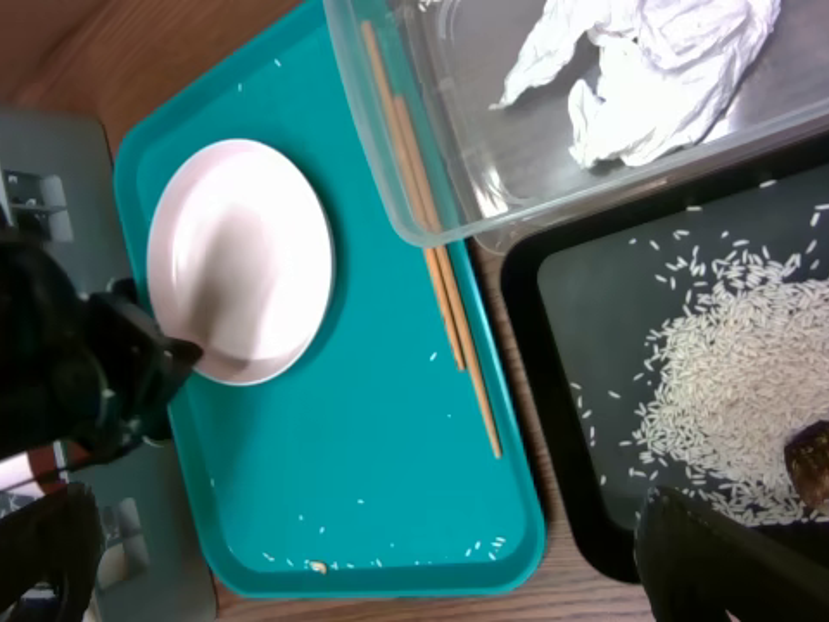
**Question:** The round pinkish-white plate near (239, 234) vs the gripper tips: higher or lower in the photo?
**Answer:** higher

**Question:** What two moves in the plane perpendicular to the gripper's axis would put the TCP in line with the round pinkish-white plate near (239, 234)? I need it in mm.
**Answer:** left 105 mm, then down 61 mm

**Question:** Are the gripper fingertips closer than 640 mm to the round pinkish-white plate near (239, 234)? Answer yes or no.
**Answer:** yes

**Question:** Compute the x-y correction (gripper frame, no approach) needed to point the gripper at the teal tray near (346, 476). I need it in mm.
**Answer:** left 17 mm, then down 214 mm

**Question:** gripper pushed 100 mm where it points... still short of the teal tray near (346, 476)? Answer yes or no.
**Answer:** yes

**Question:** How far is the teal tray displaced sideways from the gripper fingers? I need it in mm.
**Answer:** left 17 mm

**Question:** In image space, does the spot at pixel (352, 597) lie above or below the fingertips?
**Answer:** below

